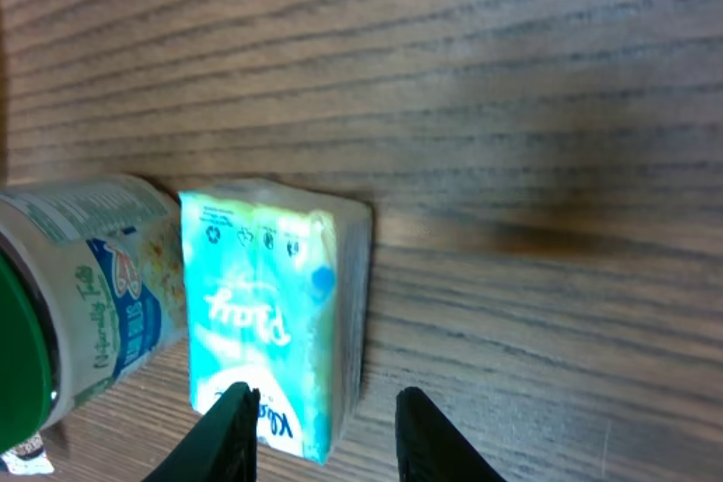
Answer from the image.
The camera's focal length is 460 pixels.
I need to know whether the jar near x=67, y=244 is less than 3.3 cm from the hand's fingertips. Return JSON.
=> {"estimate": false}
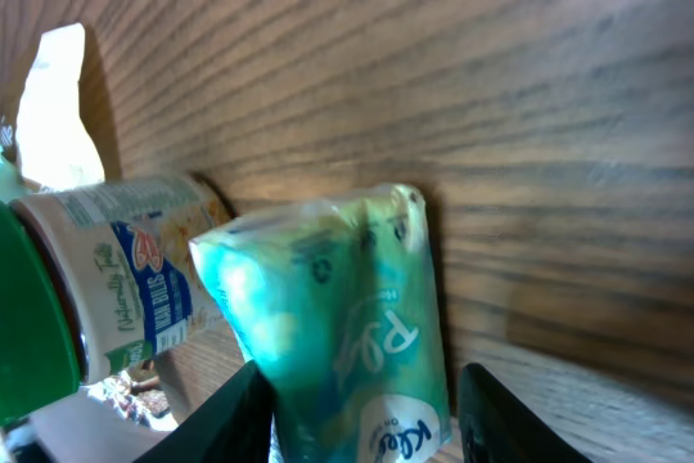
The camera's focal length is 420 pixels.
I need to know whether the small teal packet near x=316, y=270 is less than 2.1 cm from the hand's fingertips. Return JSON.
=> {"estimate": false}
